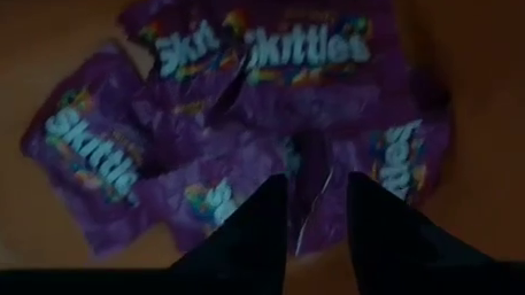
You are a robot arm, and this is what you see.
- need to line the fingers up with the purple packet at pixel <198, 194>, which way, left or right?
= left
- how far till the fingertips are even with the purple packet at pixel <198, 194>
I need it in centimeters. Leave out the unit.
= 4.8
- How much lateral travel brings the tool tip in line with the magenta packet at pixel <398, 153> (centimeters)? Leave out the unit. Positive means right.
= 4.1
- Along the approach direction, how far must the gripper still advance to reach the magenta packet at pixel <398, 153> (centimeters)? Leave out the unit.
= 4.7
